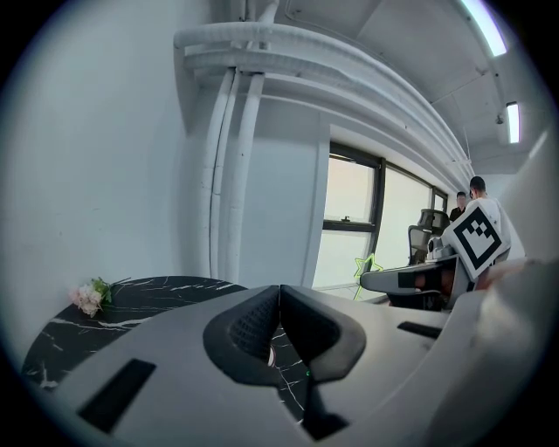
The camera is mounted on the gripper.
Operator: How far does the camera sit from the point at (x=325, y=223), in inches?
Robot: approx. 55.2 inches
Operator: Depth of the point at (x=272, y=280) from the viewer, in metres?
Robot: approx. 1.121 metres
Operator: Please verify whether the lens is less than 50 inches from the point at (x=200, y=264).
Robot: yep
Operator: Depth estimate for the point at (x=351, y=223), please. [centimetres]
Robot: approx. 147.0 centimetres
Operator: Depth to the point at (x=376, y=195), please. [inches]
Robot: approx. 58.4 inches
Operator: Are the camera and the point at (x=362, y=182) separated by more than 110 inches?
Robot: nope
